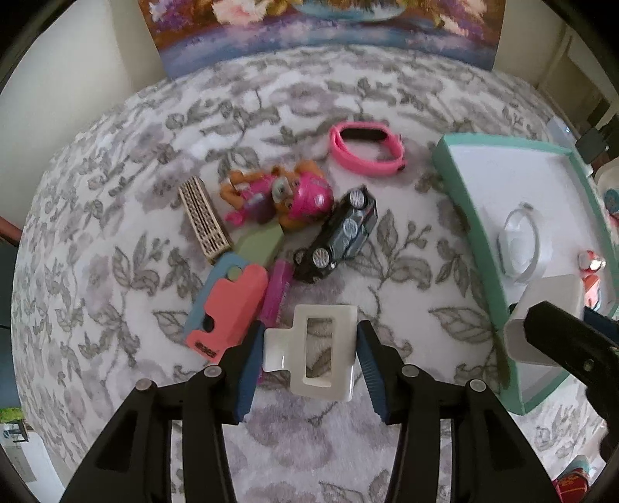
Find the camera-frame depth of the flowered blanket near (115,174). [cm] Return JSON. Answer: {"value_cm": 21.4}
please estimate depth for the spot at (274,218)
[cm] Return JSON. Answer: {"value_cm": 17.0}
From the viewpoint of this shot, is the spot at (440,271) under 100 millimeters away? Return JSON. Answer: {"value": false}
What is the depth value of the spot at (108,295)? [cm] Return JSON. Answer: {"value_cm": 17.1}
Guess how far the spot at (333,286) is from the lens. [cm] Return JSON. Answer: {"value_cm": 15.8}
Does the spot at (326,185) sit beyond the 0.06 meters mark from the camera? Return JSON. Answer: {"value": true}
